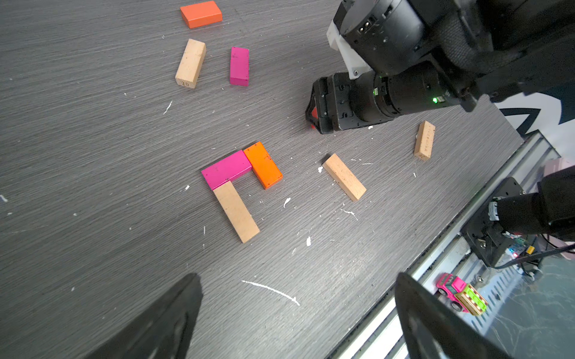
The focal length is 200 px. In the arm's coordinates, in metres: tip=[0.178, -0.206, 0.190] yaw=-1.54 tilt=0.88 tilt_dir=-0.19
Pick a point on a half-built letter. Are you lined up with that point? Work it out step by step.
Half-built letter: pixel (231, 199)
Going straight down, the gripper lands at: (257, 269)
Gap right in the image: about -0.040 m
Gap up in the image: about 0.078 m
Image right, in the arm's axes = (cos(yaw), sin(yaw)) = (cos(-1.54), sin(-1.54)) = (0.031, -1.000)
Image up, in the arm's axes = (-sin(yaw), cos(yaw)) = (1.000, 0.031)
Move = gap right * image right + gap up * image up = -0.040 * (0.031, -1.000) + 0.078 * (1.000, 0.031) = (0.077, 0.042) m
Goal = tip + move = (0.178, -0.206) + (0.077, 0.042) = (0.255, -0.164) m
Distance to move = sqrt(0.077^2 + 0.042^2) = 0.088 m
Lined up (within 0.02 m)? 0.088 >= 0.02, so no
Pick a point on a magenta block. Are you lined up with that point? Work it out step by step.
Magenta block: pixel (226, 169)
Going straight down, the gripper lands at: (257, 269)
Gap right in the image: about -0.049 m
Gap up in the image: about 0.116 m
Image right, in the arm's axes = (cos(yaw), sin(yaw)) = (cos(-1.54), sin(-1.54)) = (0.031, -1.000)
Image up, in the arm's axes = (-sin(yaw), cos(yaw)) = (1.000, 0.031)
Move = gap right * image right + gap up * image up = -0.049 * (0.031, -1.000) + 0.116 * (1.000, 0.031) = (0.114, 0.053) m
Goal = tip + move = (0.178, -0.206) + (0.114, 0.053) = (0.292, -0.153) m
Distance to move = sqrt(0.114^2 + 0.053^2) = 0.126 m
Lined up (within 0.02 m)? 0.126 >= 0.02, so no
